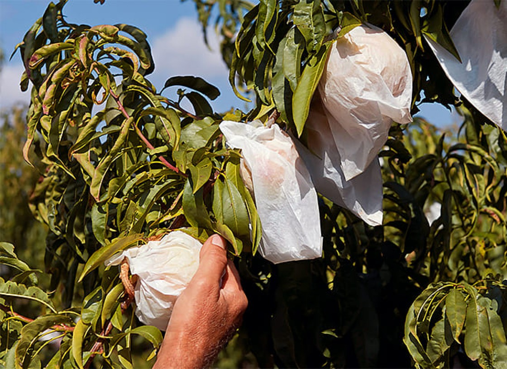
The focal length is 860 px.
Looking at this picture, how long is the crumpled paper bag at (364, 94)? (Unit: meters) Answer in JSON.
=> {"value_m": 0.167}
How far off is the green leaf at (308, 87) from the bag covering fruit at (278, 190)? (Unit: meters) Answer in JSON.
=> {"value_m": 0.119}
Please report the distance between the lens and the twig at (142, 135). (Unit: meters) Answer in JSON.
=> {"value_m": 1.044}
